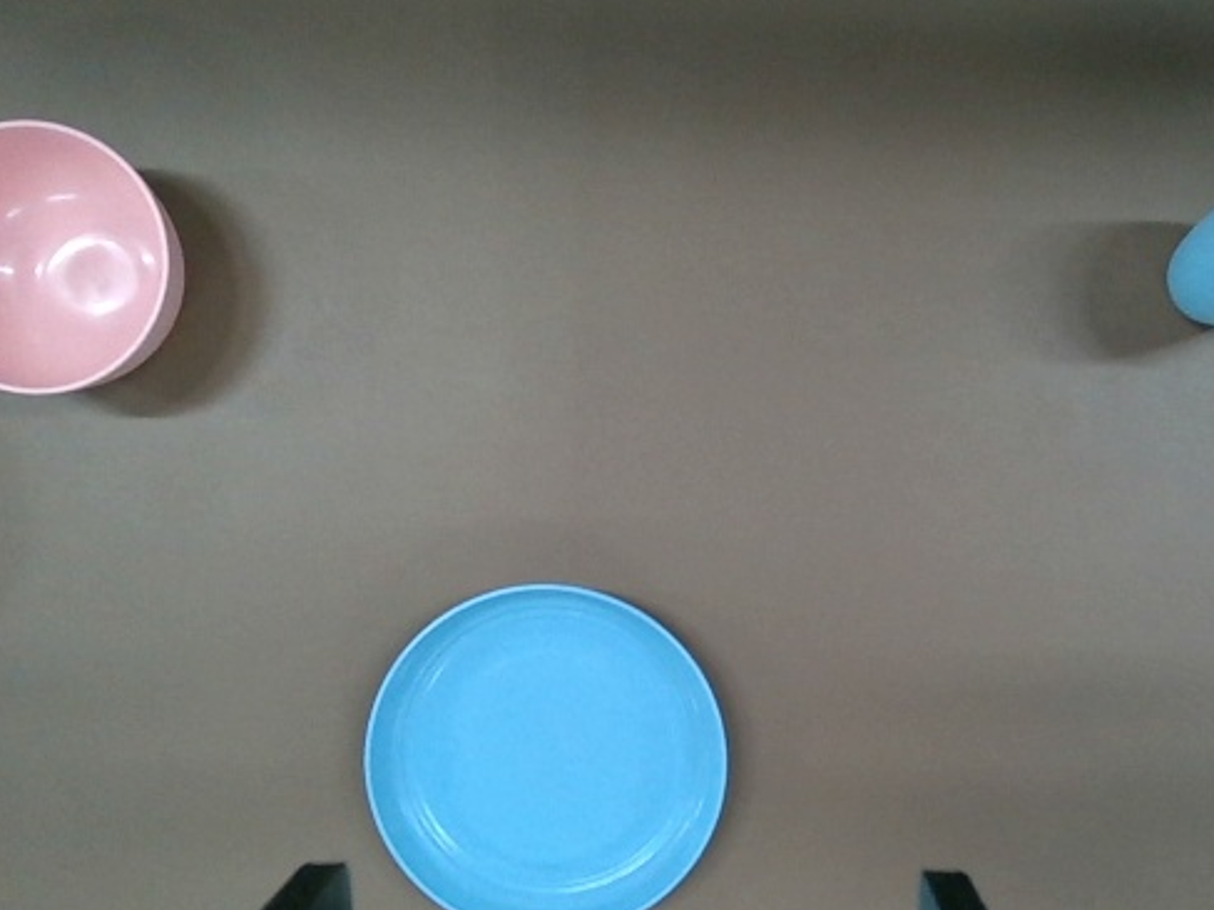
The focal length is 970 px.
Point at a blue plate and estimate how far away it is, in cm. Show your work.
Location: (543, 749)
Edge pixels: (366, 760), (725, 760)
Apparent size = 725 - 366 = 359 px
Physical size ≈ 19.8 cm
Distance from the camera = focal length * physical size / apparent size = 970 * 19.8 / 359 = 53.5 cm
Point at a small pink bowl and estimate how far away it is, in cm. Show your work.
Location: (41, 242)
Edge pixels: (44, 123), (44, 394)
Apparent size = 394 - 123 = 271 px
Physical size ≈ 13.6 cm
Distance from the camera = focal length * physical size / apparent size = 970 * 13.6 / 271 = 48.7 cm
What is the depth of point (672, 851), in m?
0.540
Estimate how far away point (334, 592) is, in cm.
54.2
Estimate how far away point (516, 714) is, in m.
0.544
